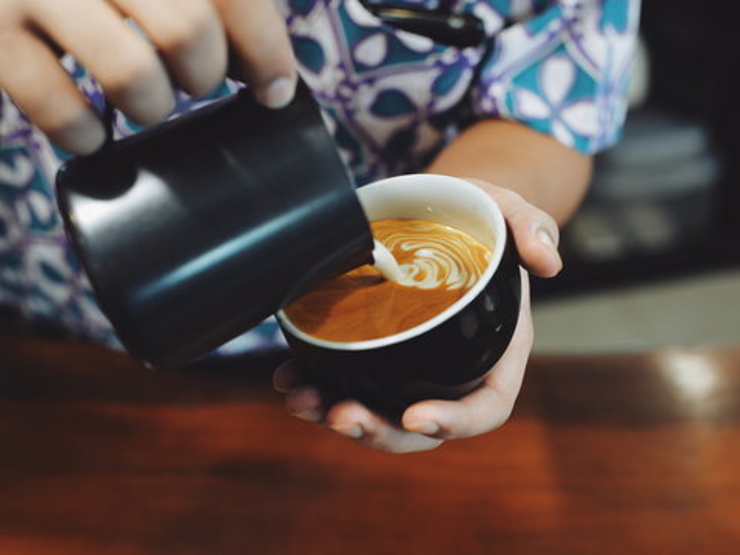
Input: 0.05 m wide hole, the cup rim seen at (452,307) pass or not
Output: No.
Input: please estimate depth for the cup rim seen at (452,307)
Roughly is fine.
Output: 40 cm.
